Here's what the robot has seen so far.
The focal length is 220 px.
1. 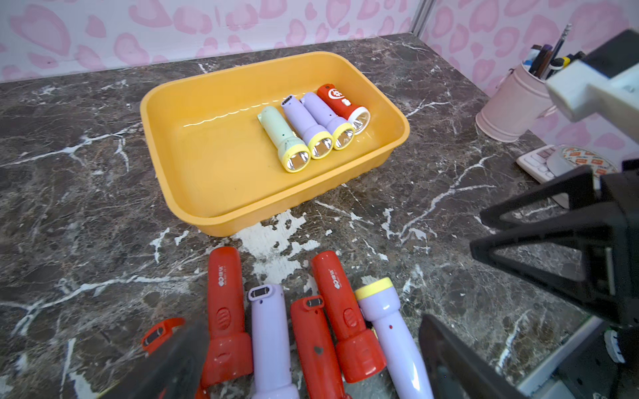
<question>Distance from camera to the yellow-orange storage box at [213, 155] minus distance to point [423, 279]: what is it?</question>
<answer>The yellow-orange storage box at [213, 155] is 60 mm farther back.</answer>
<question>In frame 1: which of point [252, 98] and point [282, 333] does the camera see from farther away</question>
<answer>Point [252, 98] is deeper.</answer>
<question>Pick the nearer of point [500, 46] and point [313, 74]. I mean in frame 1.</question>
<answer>Point [313, 74] is closer to the camera.</answer>
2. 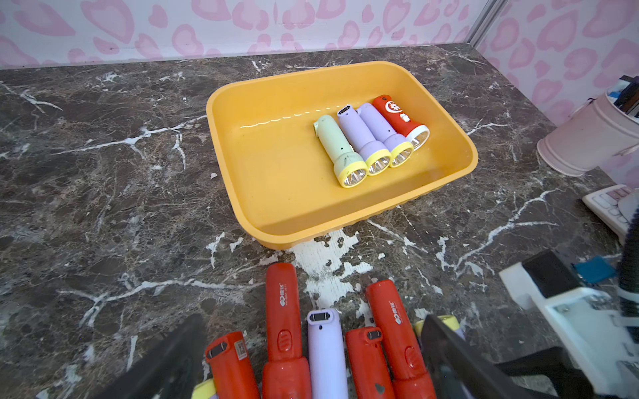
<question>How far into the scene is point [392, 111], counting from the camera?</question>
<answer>Depth: 403 mm.</answer>
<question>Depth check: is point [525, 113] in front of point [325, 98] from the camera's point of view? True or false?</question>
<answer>False.</answer>
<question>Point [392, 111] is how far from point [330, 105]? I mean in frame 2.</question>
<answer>roughly 115 mm</answer>
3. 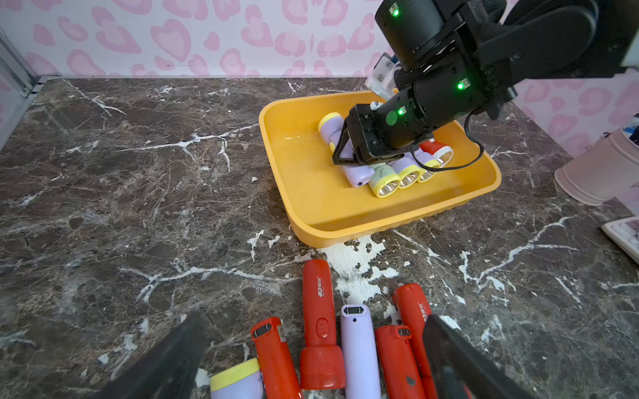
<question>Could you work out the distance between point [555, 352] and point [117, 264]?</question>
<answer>My estimate is 566 mm.</answer>
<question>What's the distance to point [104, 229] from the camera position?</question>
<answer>297 mm, roughly.</answer>
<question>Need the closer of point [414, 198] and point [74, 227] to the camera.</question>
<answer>That's point [74, 227].</answer>
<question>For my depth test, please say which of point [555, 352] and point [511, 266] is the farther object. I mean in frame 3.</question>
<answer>Point [511, 266].</answer>
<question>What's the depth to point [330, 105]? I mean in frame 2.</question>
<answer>Somewhere near 422 mm.</answer>
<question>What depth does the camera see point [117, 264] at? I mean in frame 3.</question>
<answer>About 276 mm from the camera.</answer>
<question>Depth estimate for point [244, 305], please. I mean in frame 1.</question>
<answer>260 mm, roughly.</answer>
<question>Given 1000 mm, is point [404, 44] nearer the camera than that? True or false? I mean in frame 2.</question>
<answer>True.</answer>
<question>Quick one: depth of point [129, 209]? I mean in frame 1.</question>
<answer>It's about 304 mm away.</answer>
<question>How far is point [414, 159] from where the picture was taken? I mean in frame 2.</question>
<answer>I'd say 397 mm.</answer>
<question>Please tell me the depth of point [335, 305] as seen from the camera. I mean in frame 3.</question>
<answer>The camera is 284 mm from point [335, 305].</answer>
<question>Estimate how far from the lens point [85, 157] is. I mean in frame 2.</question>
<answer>That's 326 mm.</answer>
